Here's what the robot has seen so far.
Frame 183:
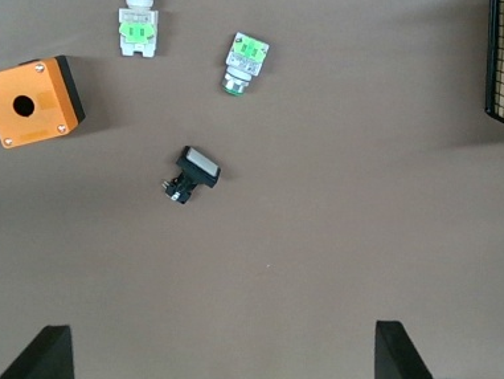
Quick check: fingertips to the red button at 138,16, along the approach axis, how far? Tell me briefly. Looks like 38.4 centimeters.
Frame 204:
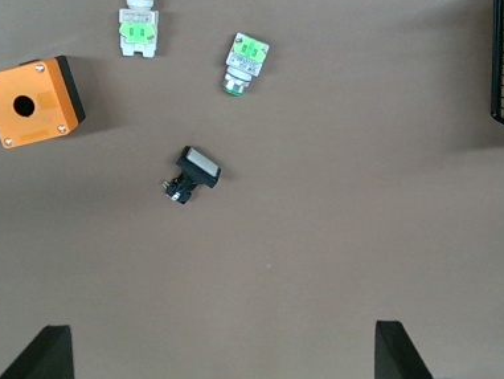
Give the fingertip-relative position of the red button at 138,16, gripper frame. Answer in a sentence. I'd say 11.6 centimeters to the left, 15.8 centimeters up and 38.0 centimeters forward.
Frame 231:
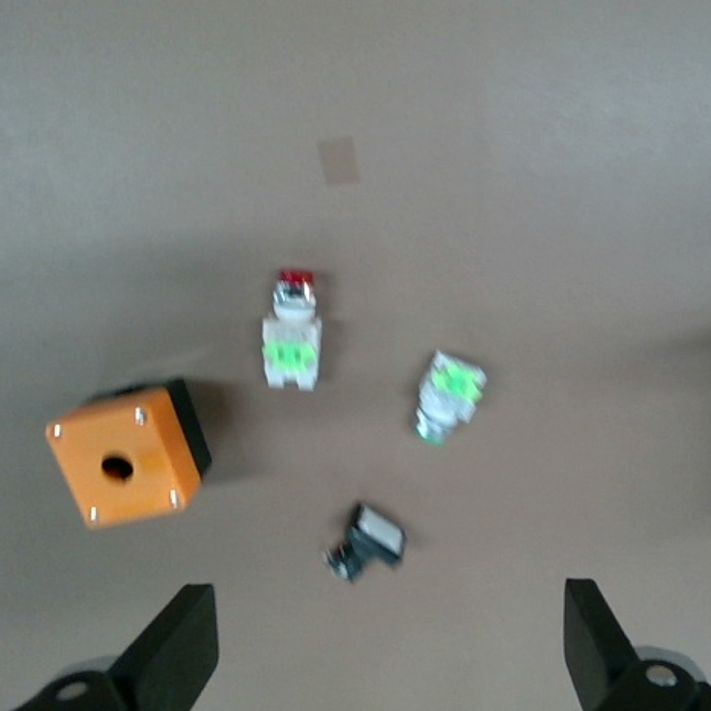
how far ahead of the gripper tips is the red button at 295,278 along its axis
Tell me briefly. 25.2 centimeters forward.
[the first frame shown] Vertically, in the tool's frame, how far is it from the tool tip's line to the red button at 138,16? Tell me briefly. Approximately 15.9 centimeters up.
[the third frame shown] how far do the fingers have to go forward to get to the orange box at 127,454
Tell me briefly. Something like 22.6 centimeters.
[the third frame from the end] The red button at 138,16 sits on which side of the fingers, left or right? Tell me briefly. Hmm, left.
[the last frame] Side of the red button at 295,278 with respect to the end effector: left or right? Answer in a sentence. I'm going with left.
